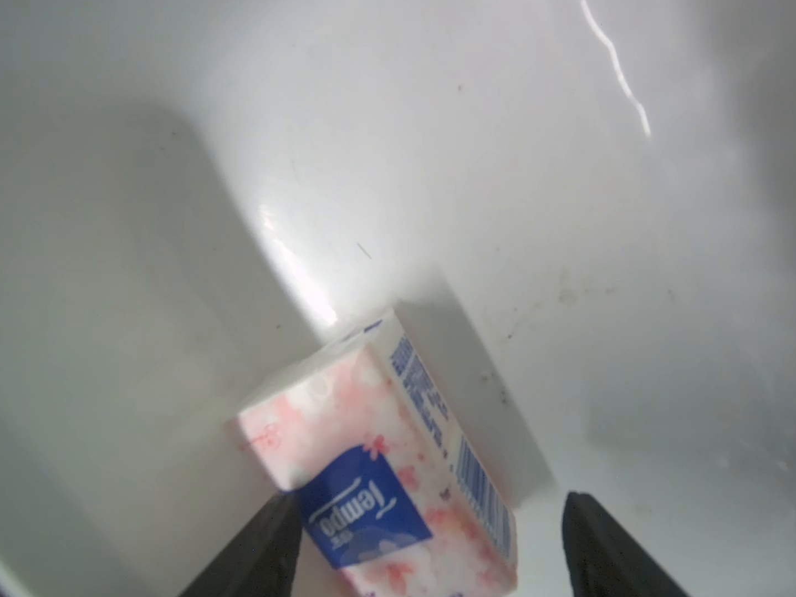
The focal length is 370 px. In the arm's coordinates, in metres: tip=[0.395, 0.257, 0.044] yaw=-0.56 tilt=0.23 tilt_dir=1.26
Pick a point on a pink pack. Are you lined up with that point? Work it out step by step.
Pink pack: at (351, 430)
Going straight down, the gripper lands at: (431, 513)
Offset right in the image: about -0.020 m
Offset up in the image: about 0.022 m
Image right, in the arm's axes = (cos(yaw), sin(yaw)) = (cos(-0.56), sin(-0.56)) = (0.847, -0.531)
Image up, in the arm's axes = (-sin(yaw), cos(yaw)) = (0.531, 0.847)
Move = offset right * image right + offset up * image up = -0.020 * (0.847, -0.531) + 0.022 * (0.531, 0.847) = (-0.005, 0.029) m
Goal = tip + move = (0.395, 0.257) + (-0.005, 0.029) = (0.390, 0.286) m
Length of the move = sqrt((-0.005)^2 + 0.029^2) = 0.029 m
Lined up (within 0.02 m)? 0.029 >= 0.02, so no
